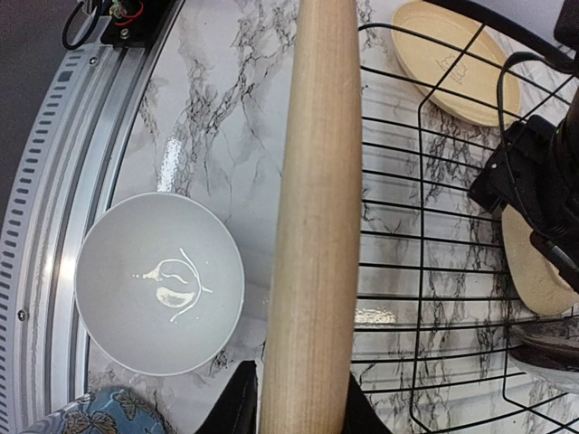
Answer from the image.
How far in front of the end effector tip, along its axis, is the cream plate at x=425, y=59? Around 0.317 m
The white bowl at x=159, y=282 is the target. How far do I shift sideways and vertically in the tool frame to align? Left: 0.101 m, then down: 0.066 m
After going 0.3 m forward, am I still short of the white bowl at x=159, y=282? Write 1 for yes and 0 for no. 0
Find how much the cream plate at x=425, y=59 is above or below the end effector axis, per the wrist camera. Up: 0.115 m
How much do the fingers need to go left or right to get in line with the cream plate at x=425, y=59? Right: 0.176 m
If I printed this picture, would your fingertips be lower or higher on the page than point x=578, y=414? Higher
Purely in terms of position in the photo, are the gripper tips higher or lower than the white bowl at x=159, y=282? Lower
